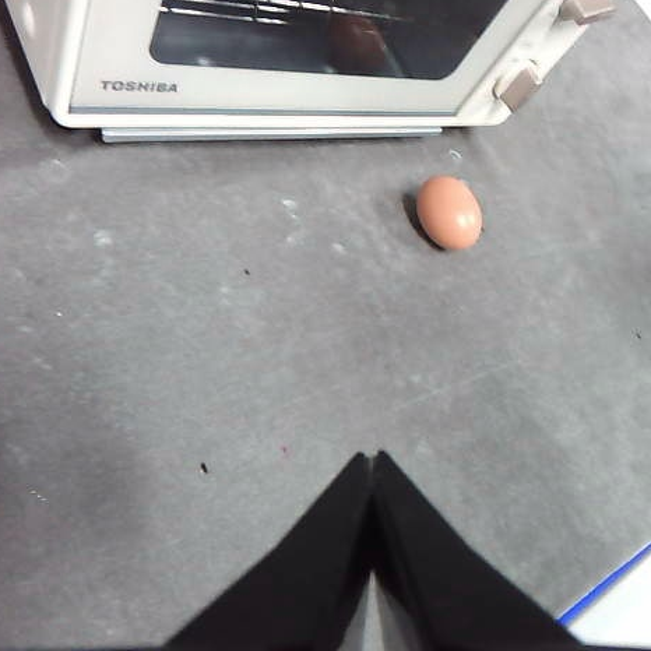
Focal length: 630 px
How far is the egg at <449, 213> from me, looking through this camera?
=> 45.6 centimeters.
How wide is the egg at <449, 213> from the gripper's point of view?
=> 4.7 centimeters.
